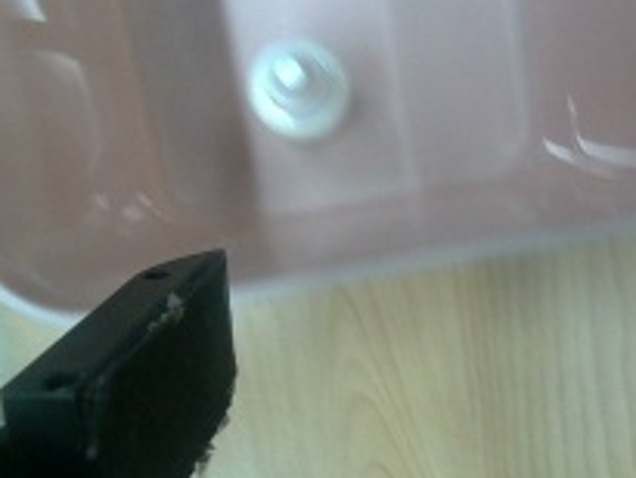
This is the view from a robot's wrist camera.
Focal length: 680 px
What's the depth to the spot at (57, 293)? 0.148 metres
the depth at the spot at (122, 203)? 0.254 metres
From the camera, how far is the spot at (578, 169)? 0.243 metres
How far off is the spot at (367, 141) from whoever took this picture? 0.258 metres
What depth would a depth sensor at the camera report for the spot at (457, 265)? 0.265 metres
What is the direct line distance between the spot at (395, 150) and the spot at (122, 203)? 0.100 metres
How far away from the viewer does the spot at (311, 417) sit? 0.275 metres
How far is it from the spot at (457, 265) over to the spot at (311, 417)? 0.085 metres
